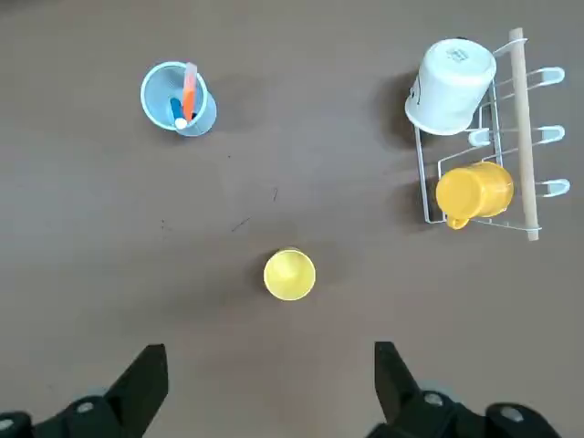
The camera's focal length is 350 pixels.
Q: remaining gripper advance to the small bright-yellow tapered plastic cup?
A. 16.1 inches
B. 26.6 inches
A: A. 16.1 inches
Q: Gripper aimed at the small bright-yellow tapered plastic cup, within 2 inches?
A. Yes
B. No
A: B. No
